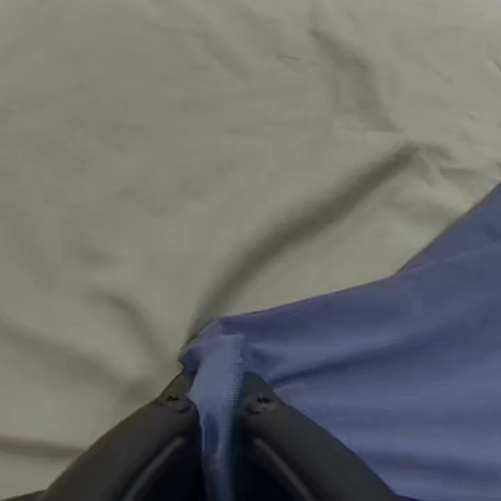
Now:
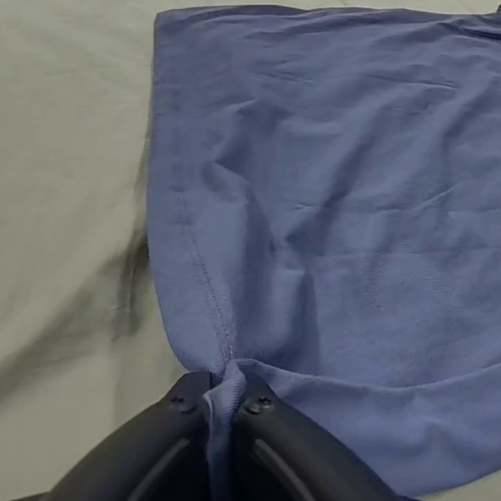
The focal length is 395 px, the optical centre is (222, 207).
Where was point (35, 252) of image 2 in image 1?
[26, 233]
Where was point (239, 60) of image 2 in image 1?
[379, 85]
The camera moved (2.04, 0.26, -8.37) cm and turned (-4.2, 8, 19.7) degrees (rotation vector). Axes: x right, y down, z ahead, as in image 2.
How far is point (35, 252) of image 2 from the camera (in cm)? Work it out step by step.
In image 1: (26, 233)
Lens distortion: too large to triangulate
Depth ~ 22.2 cm
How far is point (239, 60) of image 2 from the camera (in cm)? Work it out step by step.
In image 1: (379, 85)
Lens distortion: too large to triangulate
Depth ~ 33.8 cm
